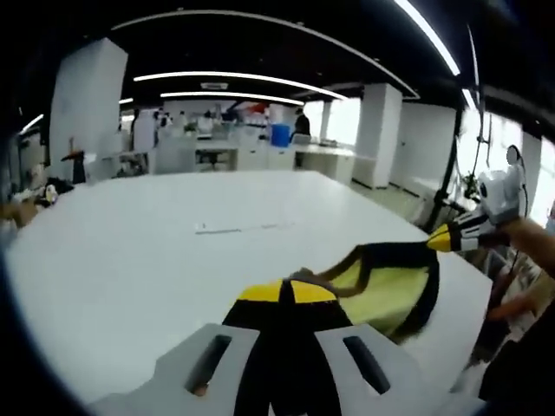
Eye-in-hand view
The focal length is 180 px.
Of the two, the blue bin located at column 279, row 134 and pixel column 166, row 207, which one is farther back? The blue bin located at column 279, row 134 is further away.
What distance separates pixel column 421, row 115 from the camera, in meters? Roughly 3.325 m.
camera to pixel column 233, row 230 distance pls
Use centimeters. It's roughly 45.9 cm from the lens.
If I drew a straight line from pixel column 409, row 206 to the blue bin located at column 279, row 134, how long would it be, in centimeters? 294.9 cm or so.
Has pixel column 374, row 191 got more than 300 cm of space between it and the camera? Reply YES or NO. YES
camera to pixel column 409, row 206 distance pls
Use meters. That's 3.212 m.
